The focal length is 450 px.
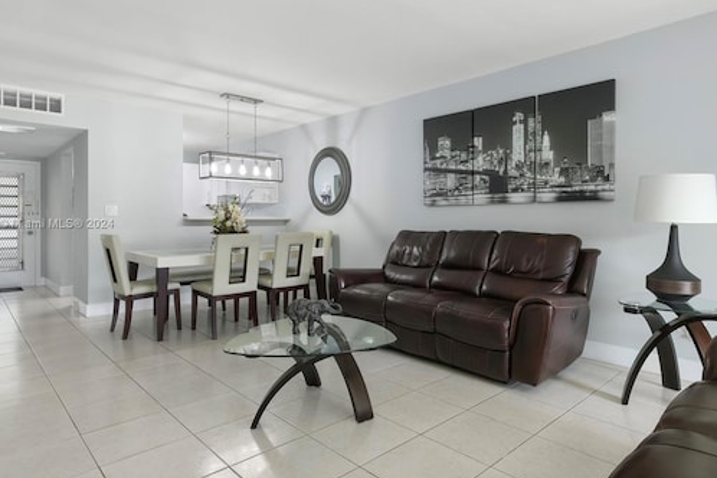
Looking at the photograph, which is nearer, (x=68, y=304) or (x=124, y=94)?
(x=124, y=94)

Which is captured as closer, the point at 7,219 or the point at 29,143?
the point at 29,143

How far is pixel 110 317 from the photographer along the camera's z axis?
5.23m

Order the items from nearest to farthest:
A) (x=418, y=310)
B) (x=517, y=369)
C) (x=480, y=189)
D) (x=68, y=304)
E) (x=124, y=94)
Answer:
(x=517, y=369), (x=418, y=310), (x=480, y=189), (x=124, y=94), (x=68, y=304)

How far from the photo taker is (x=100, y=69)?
4109 millimetres

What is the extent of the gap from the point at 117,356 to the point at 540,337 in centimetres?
324

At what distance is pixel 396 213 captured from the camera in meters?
5.10

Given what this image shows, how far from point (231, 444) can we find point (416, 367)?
1.53 metres

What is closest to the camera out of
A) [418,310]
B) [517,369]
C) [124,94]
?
[517,369]

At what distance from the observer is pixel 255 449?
7.26 feet

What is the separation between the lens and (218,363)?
3531mm

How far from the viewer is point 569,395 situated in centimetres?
278

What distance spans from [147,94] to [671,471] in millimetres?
5280

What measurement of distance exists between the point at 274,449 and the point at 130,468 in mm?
618

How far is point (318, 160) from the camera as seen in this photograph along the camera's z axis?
6179 mm

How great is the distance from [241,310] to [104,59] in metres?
2.97

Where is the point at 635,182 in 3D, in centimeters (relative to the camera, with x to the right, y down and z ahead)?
(205, -42, 314)

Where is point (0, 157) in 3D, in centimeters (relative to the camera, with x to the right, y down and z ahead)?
(-559, -129, 740)

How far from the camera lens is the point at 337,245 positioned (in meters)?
5.94

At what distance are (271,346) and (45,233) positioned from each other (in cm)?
712

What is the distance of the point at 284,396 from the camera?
9.36ft

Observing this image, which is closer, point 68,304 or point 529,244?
point 529,244

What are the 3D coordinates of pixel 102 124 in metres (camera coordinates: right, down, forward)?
(-2.86, -1.30, 5.20)
